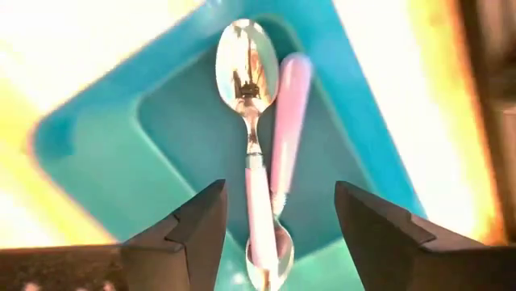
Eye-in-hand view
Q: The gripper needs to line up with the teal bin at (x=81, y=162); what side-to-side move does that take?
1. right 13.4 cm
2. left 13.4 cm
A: 2. left 13.4 cm
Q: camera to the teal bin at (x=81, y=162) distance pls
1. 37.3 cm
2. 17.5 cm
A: 2. 17.5 cm
